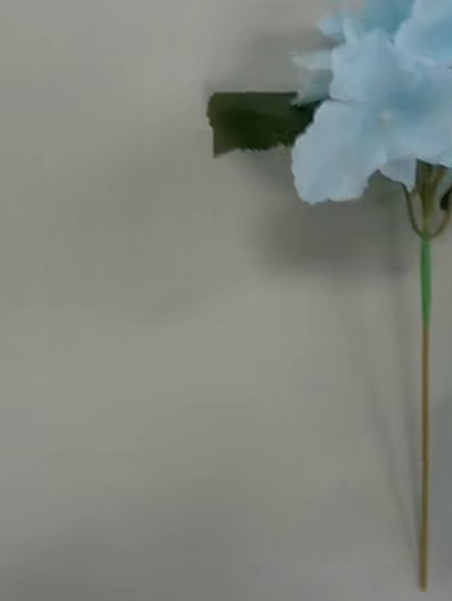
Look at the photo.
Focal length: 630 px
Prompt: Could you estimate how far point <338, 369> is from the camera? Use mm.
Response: around 289 millimeters

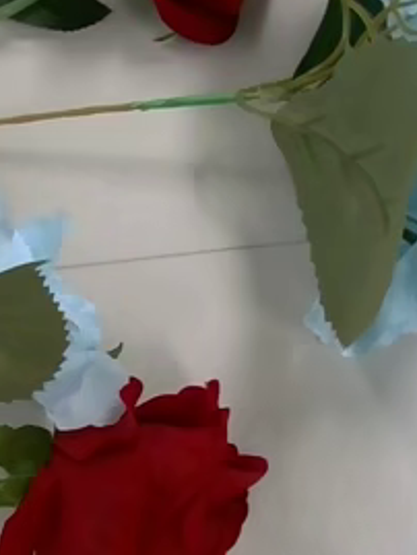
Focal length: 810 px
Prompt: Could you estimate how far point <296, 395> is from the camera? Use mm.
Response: around 288 millimeters

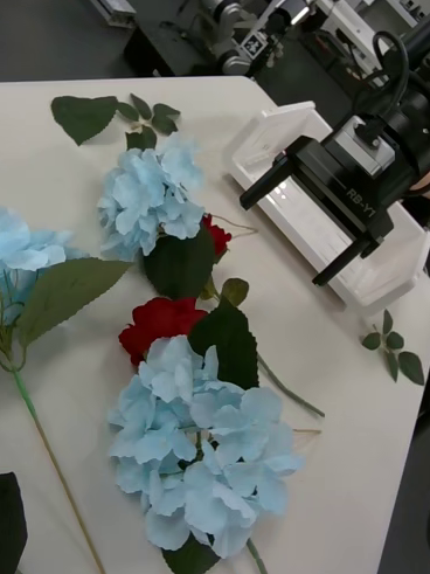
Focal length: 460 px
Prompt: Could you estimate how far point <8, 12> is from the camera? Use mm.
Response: around 1983 millimeters

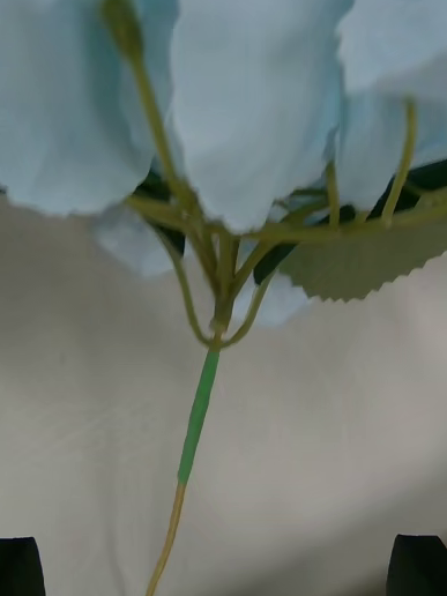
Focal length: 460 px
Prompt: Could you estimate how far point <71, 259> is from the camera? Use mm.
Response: around 160 millimeters

